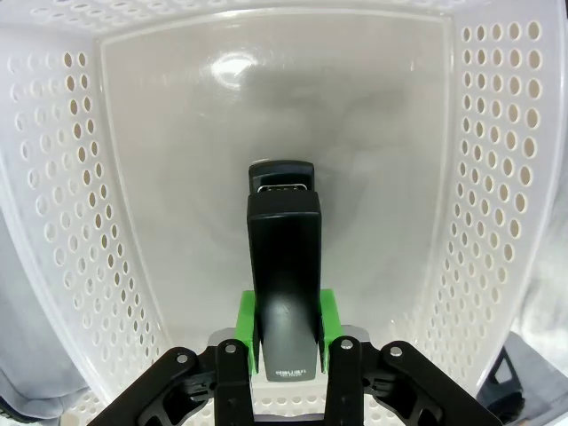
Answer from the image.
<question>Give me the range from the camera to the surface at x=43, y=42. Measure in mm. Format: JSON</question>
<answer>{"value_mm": 91}</answer>
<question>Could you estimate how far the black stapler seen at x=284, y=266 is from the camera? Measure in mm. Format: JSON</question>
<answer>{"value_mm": 117}</answer>
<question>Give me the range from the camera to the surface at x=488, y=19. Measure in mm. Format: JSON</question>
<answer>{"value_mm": 101}</answer>
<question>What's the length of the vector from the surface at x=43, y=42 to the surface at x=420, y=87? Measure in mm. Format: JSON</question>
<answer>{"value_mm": 178}</answer>
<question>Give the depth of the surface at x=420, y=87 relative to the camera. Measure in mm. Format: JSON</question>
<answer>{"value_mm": 145}</answer>
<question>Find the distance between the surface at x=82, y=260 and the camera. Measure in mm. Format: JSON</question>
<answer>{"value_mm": 132}</answer>
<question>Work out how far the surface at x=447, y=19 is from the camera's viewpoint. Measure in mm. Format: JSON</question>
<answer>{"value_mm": 126}</answer>
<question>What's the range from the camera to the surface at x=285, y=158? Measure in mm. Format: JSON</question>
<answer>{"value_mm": 160}</answer>
